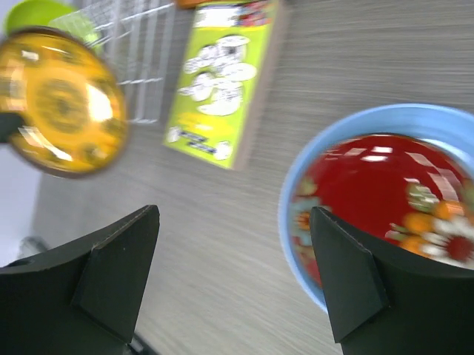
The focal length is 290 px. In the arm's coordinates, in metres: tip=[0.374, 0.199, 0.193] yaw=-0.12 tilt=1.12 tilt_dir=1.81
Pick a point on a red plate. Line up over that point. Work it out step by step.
Red plate: pixel (394, 186)
Spot straight below the gripper: (337, 214)
Error right in the picture ≈ 0.055 m
Error up in the picture ≈ 0.023 m
Picture right, in the arm's axes = (cos(yaw), sin(yaw)) = (cos(-0.12), sin(-0.12)) = (0.993, -0.120)
Picture up, in the arm's axes = (-sin(yaw), cos(yaw)) = (0.120, 0.993)
Move = error right × picture right + error up × picture up = 0.055 × (0.993, -0.120) + 0.023 × (0.120, 0.993) = (0.057, 0.016) m
New position = tip + move = (0.374, 0.199) + (0.057, 0.016) = (0.431, 0.215) m
Length of the move = √(0.057² + 0.016²) = 0.059 m
Lined up before the move (within 0.02 m)? 0.059 ≥ 0.02, so no
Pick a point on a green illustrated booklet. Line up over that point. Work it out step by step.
Green illustrated booklet: pixel (227, 46)
Spot straight below the gripper: (337, 214)
Error right in the picture ≈ -0.112 m
Error up in the picture ≈ 0.201 m
Picture right, in the arm's axes = (cos(yaw), sin(yaw)) = (cos(-0.12), sin(-0.12)) = (0.993, -0.120)
Picture up, in the arm's axes = (-sin(yaw), cos(yaw)) = (0.120, 0.993)
Move = error right × picture right + error up × picture up = -0.112 × (0.993, -0.120) + 0.201 × (0.120, 0.993) = (-0.087, 0.213) m
New position = tip + move = (0.374, 0.199) + (-0.087, 0.213) = (0.287, 0.412) m
Length of the move = √((-0.087)² + 0.213²) = 0.230 m
Lined up before the move (within 0.02 m)? 0.230 ≥ 0.02, so no
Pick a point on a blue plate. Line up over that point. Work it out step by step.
Blue plate: pixel (445, 127)
Spot straight below the gripper: (337, 214)
Error right in the picture ≈ 0.094 m
Error up in the picture ≈ 0.067 m
Picture right, in the arm's axes = (cos(yaw), sin(yaw)) = (cos(-0.12), sin(-0.12)) = (0.993, -0.120)
Picture up, in the arm's axes = (-sin(yaw), cos(yaw)) = (0.120, 0.993)
Move = error right × picture right + error up × picture up = 0.094 × (0.993, -0.120) + 0.067 × (0.120, 0.993) = (0.101, 0.055) m
New position = tip + move = (0.374, 0.199) + (0.101, 0.055) = (0.475, 0.254) m
Length of the move = √(0.101² + 0.055²) = 0.115 m
Lined up before the move (within 0.02 m)? 0.115 ≥ 0.02, so no
